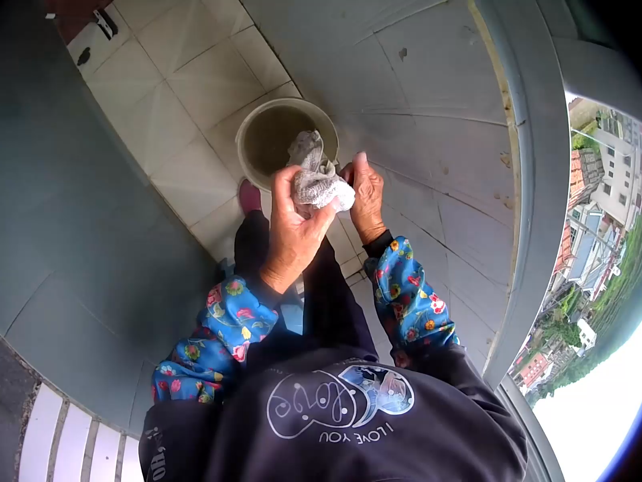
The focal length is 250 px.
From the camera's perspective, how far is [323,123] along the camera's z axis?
0.650 metres

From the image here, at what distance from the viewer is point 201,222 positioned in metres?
0.974

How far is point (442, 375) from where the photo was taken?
0.244m

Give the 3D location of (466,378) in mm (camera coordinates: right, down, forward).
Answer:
(177, 157, 221)

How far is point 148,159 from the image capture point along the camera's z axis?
0.770 m

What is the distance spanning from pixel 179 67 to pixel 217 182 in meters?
0.510

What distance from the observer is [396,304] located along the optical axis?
0.361 m

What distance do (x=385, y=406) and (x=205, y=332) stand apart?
0.229 m

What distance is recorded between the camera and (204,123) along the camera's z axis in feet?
2.585

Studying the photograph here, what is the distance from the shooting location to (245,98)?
0.786 m

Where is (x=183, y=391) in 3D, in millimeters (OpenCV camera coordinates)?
(-144, 164, 201)

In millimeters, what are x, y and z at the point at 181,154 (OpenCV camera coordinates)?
(-535, -344, 816)

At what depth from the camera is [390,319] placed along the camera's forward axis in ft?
1.224

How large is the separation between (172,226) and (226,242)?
26.8cm

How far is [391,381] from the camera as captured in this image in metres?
0.225

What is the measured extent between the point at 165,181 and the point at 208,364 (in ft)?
2.814

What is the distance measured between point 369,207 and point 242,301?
0.750ft
